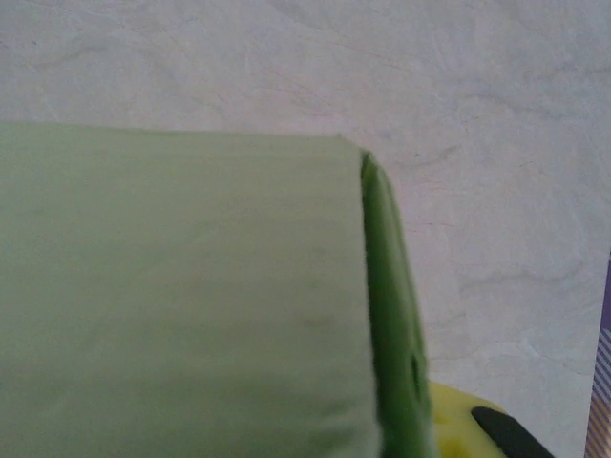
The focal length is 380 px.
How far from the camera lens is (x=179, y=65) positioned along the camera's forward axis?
0.799ft

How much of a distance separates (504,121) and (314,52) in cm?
20.0

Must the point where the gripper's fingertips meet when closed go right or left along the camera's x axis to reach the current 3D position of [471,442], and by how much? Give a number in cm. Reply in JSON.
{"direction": "right", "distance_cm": 2.4}

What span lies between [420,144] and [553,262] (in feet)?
0.663

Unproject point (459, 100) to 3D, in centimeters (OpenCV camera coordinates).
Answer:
(14.1, -11.6, 33.2)

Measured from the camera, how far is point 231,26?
10.07 inches

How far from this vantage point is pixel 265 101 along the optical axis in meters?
0.266

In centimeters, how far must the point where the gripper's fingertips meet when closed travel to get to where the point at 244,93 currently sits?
21.6

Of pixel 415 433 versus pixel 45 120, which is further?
pixel 45 120

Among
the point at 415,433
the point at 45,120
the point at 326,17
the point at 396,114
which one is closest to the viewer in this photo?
the point at 415,433

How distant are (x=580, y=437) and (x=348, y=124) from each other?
1.388 feet

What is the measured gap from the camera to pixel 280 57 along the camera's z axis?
0.884 feet

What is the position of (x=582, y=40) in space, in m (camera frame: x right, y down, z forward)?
(0.298, -0.201, 0.394)

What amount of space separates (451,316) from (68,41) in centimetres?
35.0

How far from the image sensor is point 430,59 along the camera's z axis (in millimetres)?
319

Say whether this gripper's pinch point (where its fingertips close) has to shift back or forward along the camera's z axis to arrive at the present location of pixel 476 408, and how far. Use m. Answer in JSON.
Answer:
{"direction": "back", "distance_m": 0.028}

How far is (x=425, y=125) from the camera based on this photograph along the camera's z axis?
0.319 m

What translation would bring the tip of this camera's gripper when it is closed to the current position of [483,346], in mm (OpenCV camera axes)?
(169, 74, 256)

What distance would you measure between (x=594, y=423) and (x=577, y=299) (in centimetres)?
14.4

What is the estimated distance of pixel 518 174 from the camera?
1.188 ft

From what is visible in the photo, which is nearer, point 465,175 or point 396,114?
point 396,114

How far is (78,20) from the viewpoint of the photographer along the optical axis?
0.727 feet

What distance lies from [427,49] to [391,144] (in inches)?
3.61

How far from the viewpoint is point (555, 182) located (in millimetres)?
382

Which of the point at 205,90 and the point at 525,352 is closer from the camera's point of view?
the point at 205,90

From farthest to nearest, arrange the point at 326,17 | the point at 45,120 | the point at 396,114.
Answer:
the point at 396,114 → the point at 326,17 → the point at 45,120

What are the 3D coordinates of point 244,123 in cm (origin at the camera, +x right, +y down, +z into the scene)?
(-3.9, -7.4, 26.0)
